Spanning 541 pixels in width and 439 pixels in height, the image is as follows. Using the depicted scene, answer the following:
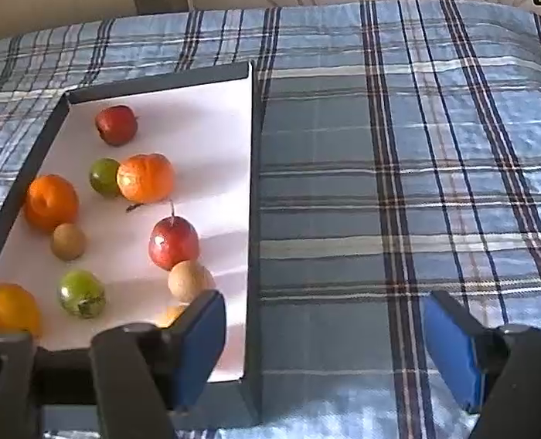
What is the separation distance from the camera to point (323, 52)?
0.539m

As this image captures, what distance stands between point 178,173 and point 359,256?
0.159 m

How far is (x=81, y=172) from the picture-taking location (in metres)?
0.446

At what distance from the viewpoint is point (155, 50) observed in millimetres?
590

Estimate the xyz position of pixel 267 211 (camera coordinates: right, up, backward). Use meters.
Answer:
(-0.002, 0.006, -0.385)

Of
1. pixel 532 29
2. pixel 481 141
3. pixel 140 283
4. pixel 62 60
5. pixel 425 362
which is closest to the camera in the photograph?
pixel 425 362

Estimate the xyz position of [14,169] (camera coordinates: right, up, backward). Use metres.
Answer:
(-0.228, 0.040, -0.473)

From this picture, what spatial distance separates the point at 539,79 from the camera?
0.450 meters

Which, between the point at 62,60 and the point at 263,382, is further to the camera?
the point at 62,60

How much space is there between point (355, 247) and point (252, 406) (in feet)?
0.431

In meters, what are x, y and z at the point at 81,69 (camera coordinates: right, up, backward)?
(-0.210, 0.161, -0.593)

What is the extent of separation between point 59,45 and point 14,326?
424mm

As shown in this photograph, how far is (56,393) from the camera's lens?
86 millimetres

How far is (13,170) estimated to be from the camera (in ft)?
1.542

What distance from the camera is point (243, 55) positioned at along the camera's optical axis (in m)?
0.559

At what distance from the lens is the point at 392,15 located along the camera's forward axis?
1.839ft

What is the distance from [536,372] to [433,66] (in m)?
0.454

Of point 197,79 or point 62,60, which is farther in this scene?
point 62,60

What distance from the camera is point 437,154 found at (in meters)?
0.399

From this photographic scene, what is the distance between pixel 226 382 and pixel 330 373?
2.50 inches

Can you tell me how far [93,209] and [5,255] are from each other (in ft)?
0.263

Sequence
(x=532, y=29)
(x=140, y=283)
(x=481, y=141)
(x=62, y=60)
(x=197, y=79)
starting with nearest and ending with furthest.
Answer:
(x=140, y=283)
(x=481, y=141)
(x=197, y=79)
(x=532, y=29)
(x=62, y=60)

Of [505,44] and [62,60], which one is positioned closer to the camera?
[505,44]
